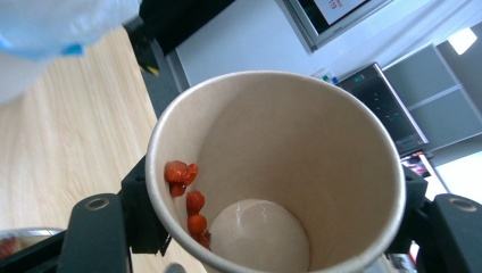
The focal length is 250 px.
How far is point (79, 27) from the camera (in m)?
0.202
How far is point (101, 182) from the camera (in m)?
0.357
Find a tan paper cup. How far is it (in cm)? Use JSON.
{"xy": [288, 145], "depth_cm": 12.1}
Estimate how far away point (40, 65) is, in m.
0.265
